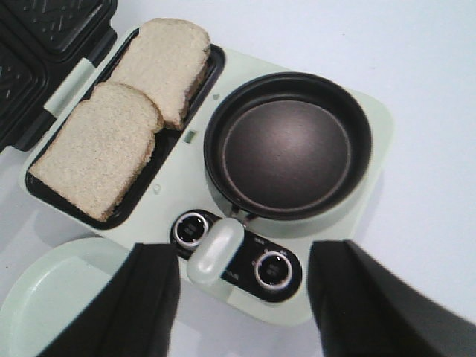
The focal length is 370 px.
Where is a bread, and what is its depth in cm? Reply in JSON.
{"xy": [162, 63], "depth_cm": 41.7}
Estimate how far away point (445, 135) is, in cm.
42.4
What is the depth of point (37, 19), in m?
0.384
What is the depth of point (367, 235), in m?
0.391
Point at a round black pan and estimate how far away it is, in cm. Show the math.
Position in the image: (288, 148)
Endpoints: (204, 145), (371, 145)
Apparent size = 371 - 204 = 167 px
Real size ≈ 16.1 cm
Depth = focal length * real size / apparent size = 370 * 16.1 / 167 = 35.7 cm
